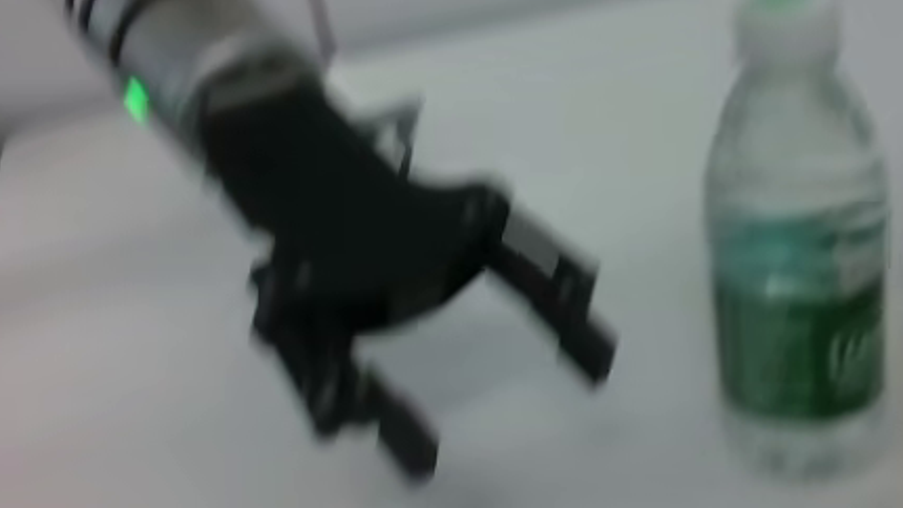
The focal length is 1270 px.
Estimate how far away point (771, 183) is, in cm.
40.2
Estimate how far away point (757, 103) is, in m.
0.40
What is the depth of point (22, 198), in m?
0.69
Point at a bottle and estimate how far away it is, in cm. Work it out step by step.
Location: (796, 187)
Edge pixels: (708, 233), (885, 233)
Span in pixels = 885 - 708 = 177 px
True span ≈ 5.8 cm
Distance from the camera = focal length * true span / span in pixels = 1270 * 5.8 / 177 = 41.6 cm
